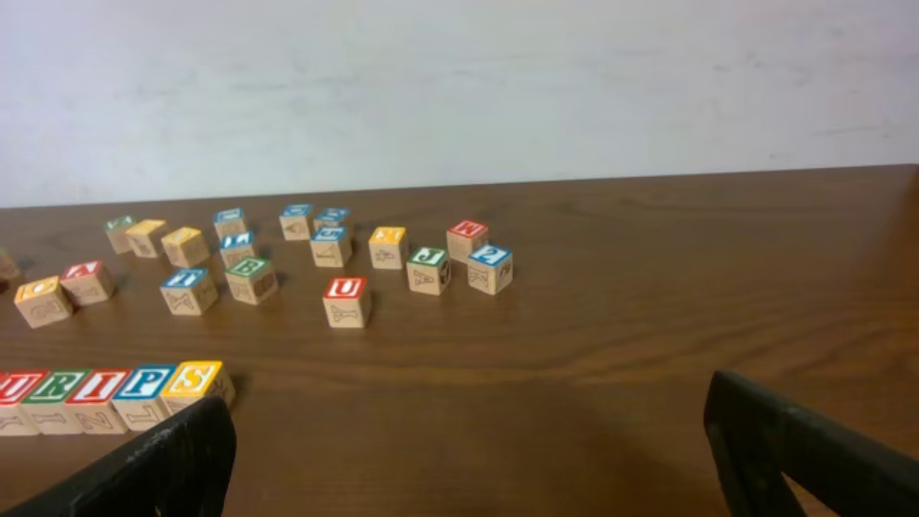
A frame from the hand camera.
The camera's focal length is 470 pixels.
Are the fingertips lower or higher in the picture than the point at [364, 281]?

lower

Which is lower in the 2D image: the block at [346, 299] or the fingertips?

the fingertips

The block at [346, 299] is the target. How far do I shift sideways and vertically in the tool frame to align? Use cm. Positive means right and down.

[-8.7, 11.4]

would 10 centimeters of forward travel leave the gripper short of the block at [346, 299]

yes

